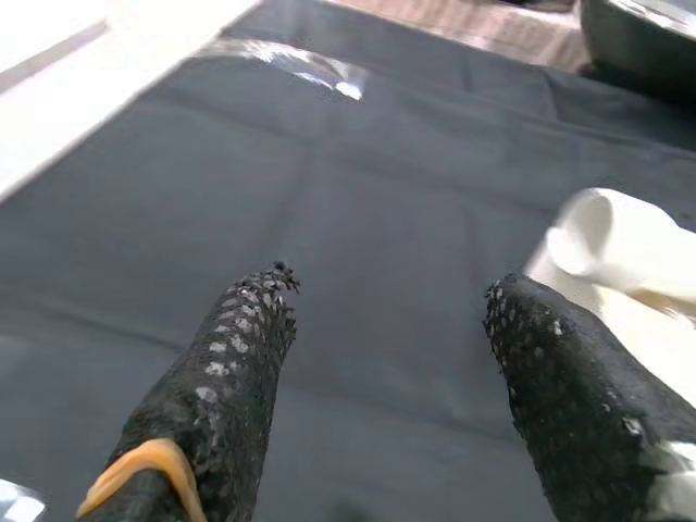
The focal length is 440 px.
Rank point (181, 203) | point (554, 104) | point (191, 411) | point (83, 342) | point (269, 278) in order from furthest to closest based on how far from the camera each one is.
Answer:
point (554, 104) > point (181, 203) > point (83, 342) > point (269, 278) > point (191, 411)

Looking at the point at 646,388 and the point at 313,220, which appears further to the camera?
the point at 313,220

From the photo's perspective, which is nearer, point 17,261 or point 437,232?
point 17,261

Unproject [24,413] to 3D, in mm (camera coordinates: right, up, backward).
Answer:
(-131, -64, -177)

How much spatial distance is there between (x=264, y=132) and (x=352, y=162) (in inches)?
3.10

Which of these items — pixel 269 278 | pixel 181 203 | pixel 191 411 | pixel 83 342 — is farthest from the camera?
pixel 181 203

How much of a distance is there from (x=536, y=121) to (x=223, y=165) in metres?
0.358

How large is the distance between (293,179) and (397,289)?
12.1 cm

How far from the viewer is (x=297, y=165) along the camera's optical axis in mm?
344

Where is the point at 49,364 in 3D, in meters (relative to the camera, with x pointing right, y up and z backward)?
(-0.132, -0.048, -0.193)

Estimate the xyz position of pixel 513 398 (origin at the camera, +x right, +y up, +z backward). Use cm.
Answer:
(3.2, -2.7, -8.3)

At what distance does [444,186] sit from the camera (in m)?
0.368

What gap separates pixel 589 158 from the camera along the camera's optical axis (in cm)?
44.8

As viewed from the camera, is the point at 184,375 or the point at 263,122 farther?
the point at 263,122

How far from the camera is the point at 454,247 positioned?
31.3 cm

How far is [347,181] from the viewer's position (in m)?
0.344

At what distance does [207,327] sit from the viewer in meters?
0.073

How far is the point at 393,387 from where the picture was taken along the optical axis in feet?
0.735

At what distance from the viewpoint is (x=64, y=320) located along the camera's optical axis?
210 millimetres

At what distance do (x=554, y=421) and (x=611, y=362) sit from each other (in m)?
0.013

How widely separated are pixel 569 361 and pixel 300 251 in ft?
0.730

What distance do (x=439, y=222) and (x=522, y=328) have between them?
0.257 meters

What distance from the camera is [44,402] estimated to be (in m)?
0.182
